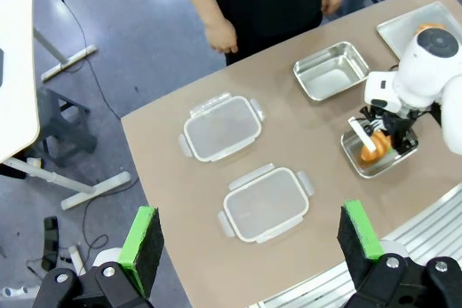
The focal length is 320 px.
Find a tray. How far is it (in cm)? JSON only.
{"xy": [337, 68], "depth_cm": 87.7}
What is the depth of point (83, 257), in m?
1.596
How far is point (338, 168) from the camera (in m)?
0.776
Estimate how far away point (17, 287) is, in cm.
150.3
